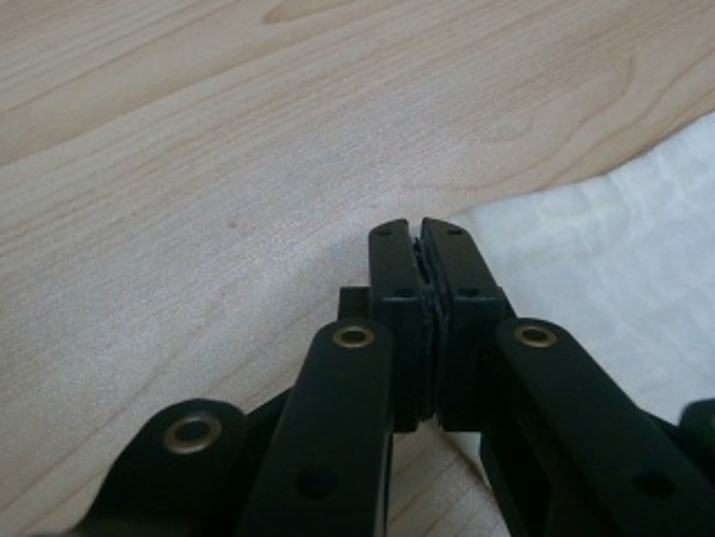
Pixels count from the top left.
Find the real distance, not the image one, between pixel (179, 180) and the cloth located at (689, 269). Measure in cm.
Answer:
The distance is about 12.7 cm.
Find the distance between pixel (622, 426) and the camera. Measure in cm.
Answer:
It's 5.5 cm away.
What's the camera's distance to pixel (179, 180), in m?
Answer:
It's about 0.121 m away.
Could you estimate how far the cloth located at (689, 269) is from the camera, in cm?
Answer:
I'd estimate 11.5 cm.
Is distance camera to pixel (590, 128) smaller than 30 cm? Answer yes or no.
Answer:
Yes
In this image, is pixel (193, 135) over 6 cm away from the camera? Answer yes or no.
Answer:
Yes
